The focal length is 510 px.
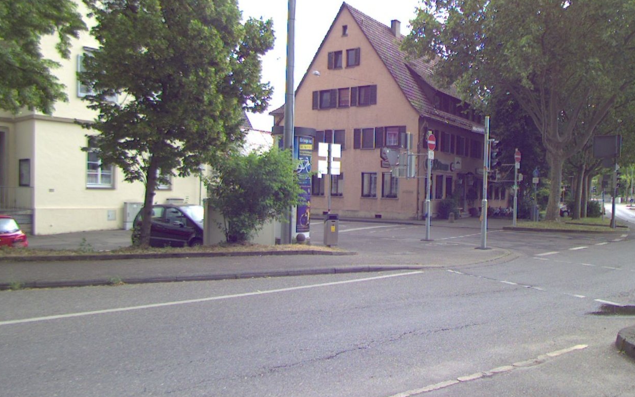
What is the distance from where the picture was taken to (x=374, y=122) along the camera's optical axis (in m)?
33.9

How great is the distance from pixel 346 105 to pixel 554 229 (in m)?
16.6

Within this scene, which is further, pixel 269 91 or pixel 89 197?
pixel 89 197

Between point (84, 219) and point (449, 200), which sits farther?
point (449, 200)

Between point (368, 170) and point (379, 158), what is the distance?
15.0ft

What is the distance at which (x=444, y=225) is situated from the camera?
1003 inches

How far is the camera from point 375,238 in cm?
1889

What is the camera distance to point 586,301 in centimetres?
746

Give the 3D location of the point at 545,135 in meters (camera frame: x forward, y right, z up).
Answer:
(27.47, 12.83, 3.40)

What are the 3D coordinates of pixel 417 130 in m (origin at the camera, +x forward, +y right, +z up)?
(31.93, 6.43, 4.19)

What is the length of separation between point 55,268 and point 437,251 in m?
9.23

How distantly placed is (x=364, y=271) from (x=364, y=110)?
2544 centimetres

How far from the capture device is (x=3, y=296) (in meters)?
7.29

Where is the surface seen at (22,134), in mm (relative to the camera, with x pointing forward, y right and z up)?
(22176, -12133, 2527)

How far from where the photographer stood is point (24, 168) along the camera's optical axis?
23997 millimetres

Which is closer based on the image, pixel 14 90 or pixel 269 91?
pixel 269 91

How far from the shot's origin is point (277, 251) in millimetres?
11350

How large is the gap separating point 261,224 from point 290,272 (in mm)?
5115

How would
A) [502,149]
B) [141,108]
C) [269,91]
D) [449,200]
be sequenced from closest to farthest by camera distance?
[269,91]
[141,108]
[449,200]
[502,149]

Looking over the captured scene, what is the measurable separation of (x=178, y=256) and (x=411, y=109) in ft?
79.6

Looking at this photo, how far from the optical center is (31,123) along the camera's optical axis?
2133 cm

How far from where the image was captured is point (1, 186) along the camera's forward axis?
22.8 m

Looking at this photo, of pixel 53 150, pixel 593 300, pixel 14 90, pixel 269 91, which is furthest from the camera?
pixel 53 150
